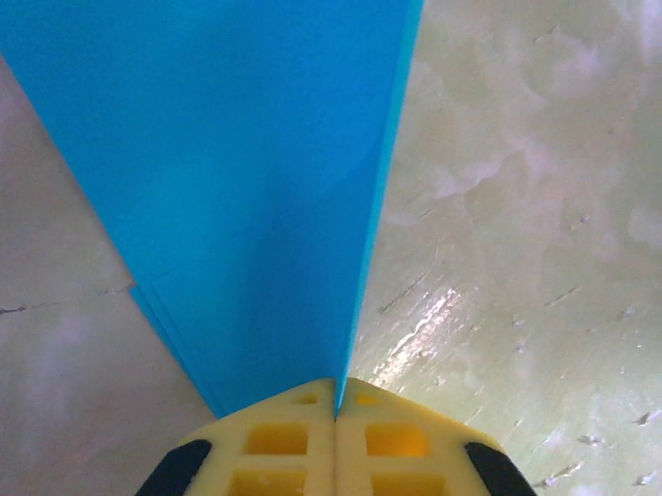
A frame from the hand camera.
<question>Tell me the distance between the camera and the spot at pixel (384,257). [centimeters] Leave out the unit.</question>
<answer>10</answer>
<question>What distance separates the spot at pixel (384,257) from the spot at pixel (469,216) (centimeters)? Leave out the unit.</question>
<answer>3</answer>
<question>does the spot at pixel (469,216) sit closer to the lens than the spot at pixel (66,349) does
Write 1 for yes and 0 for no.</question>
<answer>0</answer>
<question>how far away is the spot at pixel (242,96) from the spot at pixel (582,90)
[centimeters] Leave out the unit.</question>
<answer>10</answer>
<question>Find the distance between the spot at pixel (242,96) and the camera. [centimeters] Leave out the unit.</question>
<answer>9</answer>
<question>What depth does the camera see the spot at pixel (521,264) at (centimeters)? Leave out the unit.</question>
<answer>11</answer>
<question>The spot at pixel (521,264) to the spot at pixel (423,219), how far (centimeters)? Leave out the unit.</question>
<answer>3</answer>
